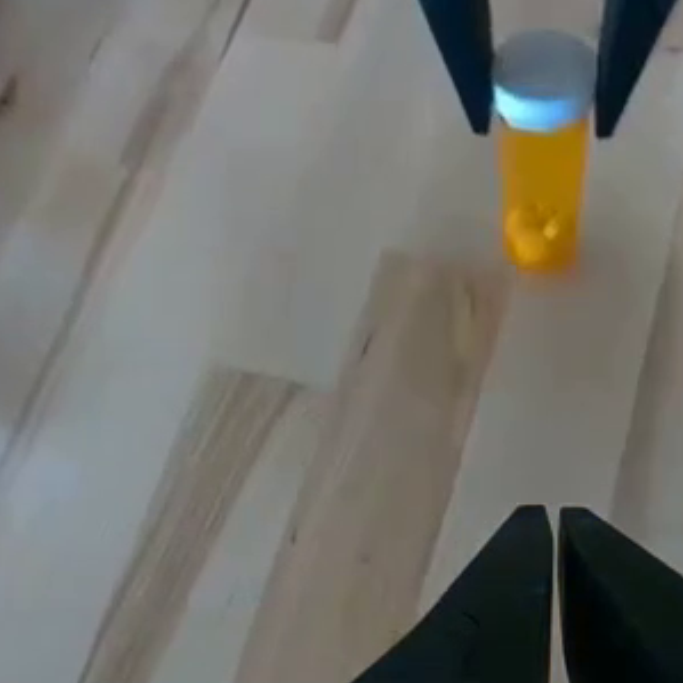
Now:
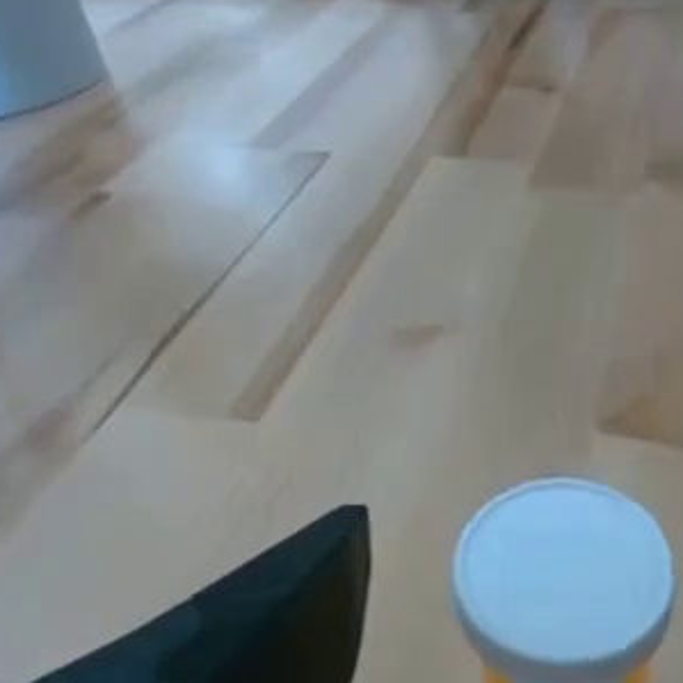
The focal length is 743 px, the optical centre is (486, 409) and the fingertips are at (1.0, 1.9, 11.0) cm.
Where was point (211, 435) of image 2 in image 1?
[306, 55]
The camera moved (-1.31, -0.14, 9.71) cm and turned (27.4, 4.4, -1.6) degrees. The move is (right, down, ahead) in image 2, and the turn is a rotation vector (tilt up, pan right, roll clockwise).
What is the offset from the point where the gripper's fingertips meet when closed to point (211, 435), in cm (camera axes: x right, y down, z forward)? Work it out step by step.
In image 1: (306, 55)
Lens distortion: small
Without the rotation = (306, 55) rotated by (-27.4, -4.4, 1.6) degrees = (269, 426)
Parallax in x = 269 - 211 = 58 px
Pixels from centre = 269 - 486 = -217 px
Depth = (focal length * move right - pixels from centre * move ahead) / parallax = (743 * (-1.31) - (-217) * 9.71) / 58 = (-973.33 - (-2107.07)) / 58 = 1133.74 / 58 = 19.5 cm
Right of the camera = (x - centre x) * depth / focal length = (211 - 486) * 19.5 / 743 = -7.2 cm
Down from the camera = (y - centre y) * depth / focal length = (435 - 409) * 19.5 / 743 = 0.7 cm
Offset = (right, down, depth) - fingertips = (-7.2, 0.7, 19.5) - (1.0, 1.9, 11.0) = (-8.2, -1.2, 8.5) cm
Between the fingers? no
